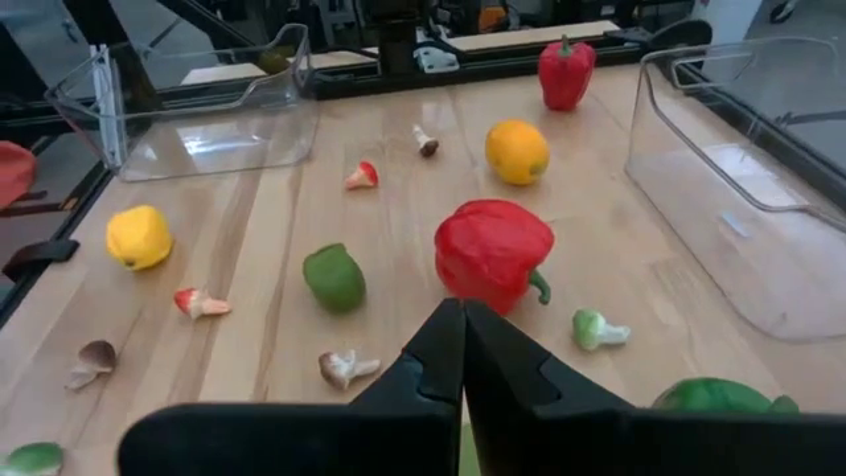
Suppose a check flags an error unless the yellow lemon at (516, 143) sits left of the gripper from the camera's view. Would the check pass?

no

If the camera's far clipping plane were pulled steadily inward, which of the yellow lemon or the small mushroom at (341, 368) would get clipped first?

the yellow lemon

Judged from the camera's view, is the sentence 'the small mushroom at (341, 368) is not on the gripper's left' true or false?

false

If crop_x is updated from the small mushroom at (341, 368)'s center x to the yellow lemon's center x, does the crop move toward the left or right?

right

For which would a laser rangefinder at the camera measure a longer light flight time: the yellow lemon or the small mushroom at (341, 368)?

the yellow lemon

